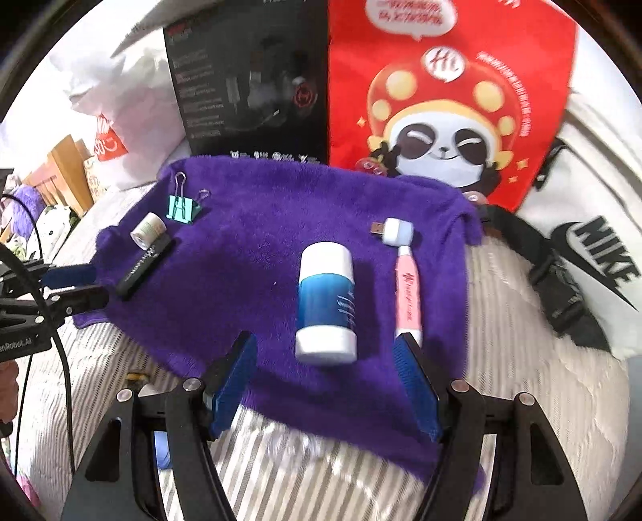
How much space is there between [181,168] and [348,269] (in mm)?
254

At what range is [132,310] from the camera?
0.17m

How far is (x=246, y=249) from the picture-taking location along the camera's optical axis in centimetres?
20.9

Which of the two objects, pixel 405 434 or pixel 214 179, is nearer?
pixel 405 434

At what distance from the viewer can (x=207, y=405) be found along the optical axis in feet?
0.21

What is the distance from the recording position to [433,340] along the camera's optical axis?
0.488 ft

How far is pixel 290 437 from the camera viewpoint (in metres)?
0.13

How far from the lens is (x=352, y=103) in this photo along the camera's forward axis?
19.1 centimetres

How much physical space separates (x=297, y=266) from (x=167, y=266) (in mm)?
128

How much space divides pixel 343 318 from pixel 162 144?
34.8 cm

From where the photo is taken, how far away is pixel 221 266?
0.653 ft

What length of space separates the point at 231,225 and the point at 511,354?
0.914 feet

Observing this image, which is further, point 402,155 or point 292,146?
point 292,146

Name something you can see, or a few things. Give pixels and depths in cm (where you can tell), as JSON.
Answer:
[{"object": "blue-and-white bottle", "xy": [327, 309], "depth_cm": 13.9}, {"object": "pink pen", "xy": [408, 297], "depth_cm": 16.7}, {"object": "white Nike bag", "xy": [594, 257]}]

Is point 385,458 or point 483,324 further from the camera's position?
point 483,324

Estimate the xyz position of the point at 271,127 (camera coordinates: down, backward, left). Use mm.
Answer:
(-167, -245, 63)

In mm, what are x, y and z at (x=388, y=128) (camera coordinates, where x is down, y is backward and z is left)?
(-134, -198, -58)

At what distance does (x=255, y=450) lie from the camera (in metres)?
0.12
